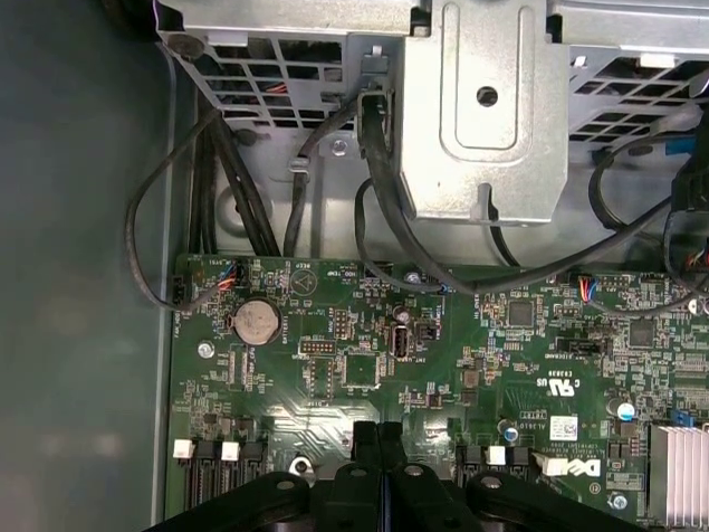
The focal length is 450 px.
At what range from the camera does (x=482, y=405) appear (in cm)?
20.6

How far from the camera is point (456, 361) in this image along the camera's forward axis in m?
0.206

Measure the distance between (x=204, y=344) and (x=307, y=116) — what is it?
114mm

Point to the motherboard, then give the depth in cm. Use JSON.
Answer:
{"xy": [366, 371], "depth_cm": 20.6}

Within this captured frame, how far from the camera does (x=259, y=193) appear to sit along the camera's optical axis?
0.224 metres

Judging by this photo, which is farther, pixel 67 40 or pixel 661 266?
pixel 661 266

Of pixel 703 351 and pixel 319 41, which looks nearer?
pixel 319 41

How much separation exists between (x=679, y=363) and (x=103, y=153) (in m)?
0.260

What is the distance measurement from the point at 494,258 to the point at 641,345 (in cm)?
7.9

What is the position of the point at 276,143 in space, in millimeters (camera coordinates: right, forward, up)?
(-40, 225, 62)

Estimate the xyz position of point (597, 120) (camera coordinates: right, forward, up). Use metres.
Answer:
(0.104, 0.189, 0.062)

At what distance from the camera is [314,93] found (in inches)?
6.80

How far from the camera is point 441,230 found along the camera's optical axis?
0.221 meters

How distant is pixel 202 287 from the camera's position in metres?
0.206

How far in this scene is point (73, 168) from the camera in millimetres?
131

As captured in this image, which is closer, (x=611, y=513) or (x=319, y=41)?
(x=319, y=41)

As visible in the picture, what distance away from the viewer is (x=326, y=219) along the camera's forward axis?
0.222 metres

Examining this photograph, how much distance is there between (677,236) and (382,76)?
7.02 inches
